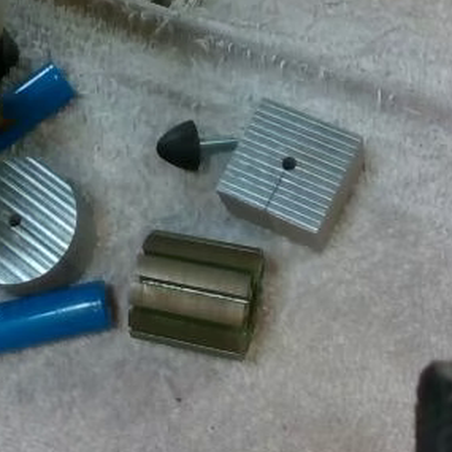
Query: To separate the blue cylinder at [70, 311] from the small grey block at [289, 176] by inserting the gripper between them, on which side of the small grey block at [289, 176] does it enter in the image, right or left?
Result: left
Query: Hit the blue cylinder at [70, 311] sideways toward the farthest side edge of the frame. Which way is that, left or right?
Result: right
